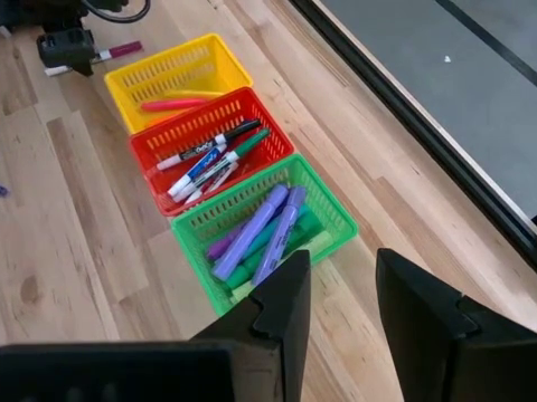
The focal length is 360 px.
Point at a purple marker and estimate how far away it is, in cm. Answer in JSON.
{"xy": [227, 264], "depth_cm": 35.5}
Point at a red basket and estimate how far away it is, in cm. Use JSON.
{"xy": [185, 132], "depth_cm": 42.7}
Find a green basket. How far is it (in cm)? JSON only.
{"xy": [205, 223], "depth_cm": 37.8}
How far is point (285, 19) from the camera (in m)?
0.581
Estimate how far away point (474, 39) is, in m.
1.864
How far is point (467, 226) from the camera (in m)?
0.418
